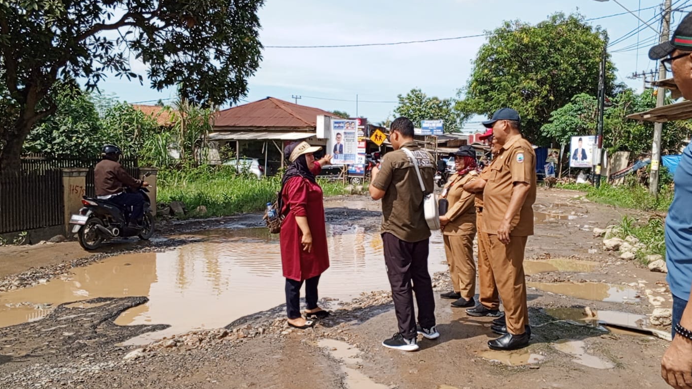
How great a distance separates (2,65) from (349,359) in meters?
9.23

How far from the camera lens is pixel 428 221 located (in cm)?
456

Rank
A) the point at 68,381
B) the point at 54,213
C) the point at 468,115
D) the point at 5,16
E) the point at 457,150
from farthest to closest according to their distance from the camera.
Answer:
the point at 468,115 → the point at 54,213 → the point at 5,16 → the point at 457,150 → the point at 68,381

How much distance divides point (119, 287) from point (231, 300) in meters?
1.55

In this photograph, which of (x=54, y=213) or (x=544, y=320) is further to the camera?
(x=54, y=213)

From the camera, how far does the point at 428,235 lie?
4.74 metres

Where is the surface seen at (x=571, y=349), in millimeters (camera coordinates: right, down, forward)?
(1743, 1199, 4539)

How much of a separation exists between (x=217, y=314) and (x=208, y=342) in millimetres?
1183

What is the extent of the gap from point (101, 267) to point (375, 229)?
21.1 ft

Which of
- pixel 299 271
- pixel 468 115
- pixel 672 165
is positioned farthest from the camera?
pixel 468 115

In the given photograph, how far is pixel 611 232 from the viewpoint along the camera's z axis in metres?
11.0

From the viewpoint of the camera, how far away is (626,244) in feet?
31.1

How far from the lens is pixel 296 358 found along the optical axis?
4.42 meters

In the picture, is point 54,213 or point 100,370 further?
point 54,213

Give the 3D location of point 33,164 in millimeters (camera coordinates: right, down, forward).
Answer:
(-5769, -550, 10770)

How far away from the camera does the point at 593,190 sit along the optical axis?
24.0m

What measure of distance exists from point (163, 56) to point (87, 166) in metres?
2.68

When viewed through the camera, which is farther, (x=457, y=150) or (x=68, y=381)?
(x=457, y=150)

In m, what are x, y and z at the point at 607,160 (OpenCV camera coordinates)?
(12.58, -1.65, 28.08)

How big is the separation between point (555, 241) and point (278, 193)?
7390 mm

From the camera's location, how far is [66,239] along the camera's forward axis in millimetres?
10307

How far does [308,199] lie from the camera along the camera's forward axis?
5203mm

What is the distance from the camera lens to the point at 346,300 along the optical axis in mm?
6440
